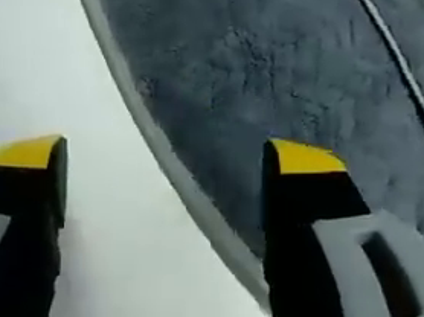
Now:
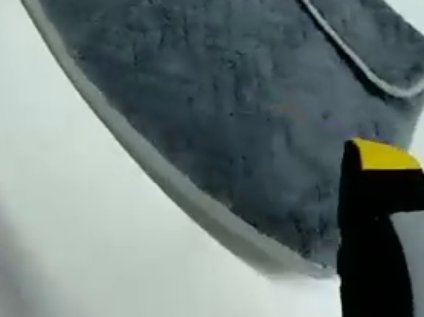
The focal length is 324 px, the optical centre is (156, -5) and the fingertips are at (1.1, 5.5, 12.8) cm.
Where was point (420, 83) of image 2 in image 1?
out of view
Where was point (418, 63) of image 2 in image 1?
out of view
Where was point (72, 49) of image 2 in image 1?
[140, 81]
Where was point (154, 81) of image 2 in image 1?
[231, 133]
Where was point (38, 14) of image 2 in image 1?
[103, 32]
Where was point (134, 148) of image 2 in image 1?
[197, 209]
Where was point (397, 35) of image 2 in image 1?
out of view
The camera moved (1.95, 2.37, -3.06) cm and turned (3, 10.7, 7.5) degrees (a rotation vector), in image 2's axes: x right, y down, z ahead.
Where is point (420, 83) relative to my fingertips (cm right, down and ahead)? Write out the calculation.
In image 1: out of view, so can't triangulate
Estimated depth ≈ 17.9 cm
Right of the camera ≈ 20.2 cm
Down from the camera ≈ 6.7 cm
From the fingertips = (right, down, depth) - fingertips = (20.2, 6.7, 17.9) - (1.1, 5.5, 12.8) = (19.1, 1.2, 5.1) cm
Would closing now pinch that exact spot? no
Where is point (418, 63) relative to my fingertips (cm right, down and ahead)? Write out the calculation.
In image 1: out of view, so can't triangulate
Estimated depth ≈ 19.5 cm
Right of the camera ≈ 21.4 cm
Down from the camera ≈ 5.6 cm
From the fingertips = (right, down, depth) - fingertips = (21.4, 5.6, 19.5) - (1.1, 5.5, 12.8) = (20.3, 0.1, 6.7) cm
Would closing now pinch that exact spot? no
